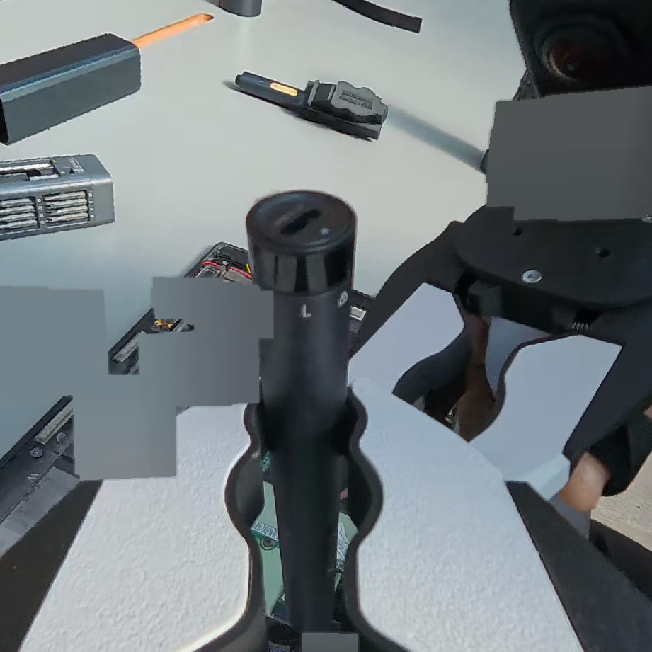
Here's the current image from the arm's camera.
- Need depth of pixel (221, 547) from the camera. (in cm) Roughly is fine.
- About 8 cm.
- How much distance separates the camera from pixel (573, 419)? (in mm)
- About 162 mm.
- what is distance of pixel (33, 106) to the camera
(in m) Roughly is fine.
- About 0.52 m.
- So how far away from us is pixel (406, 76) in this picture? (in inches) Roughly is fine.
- About 35 in.
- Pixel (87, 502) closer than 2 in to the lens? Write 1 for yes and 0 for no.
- 0
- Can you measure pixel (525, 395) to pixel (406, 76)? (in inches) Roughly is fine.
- About 31 in.
